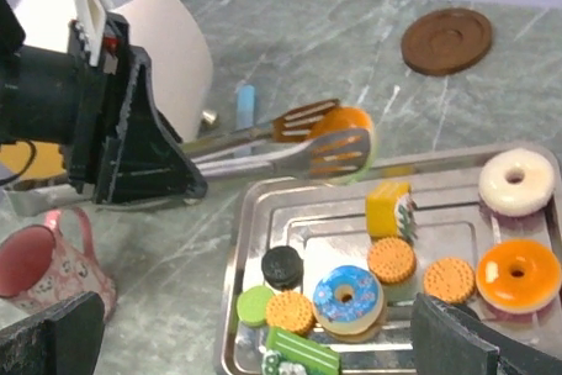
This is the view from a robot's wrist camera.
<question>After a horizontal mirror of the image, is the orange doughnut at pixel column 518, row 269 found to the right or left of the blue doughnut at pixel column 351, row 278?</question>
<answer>left</answer>
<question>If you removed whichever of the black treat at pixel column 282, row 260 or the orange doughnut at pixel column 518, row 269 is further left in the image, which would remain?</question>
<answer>the orange doughnut</answer>
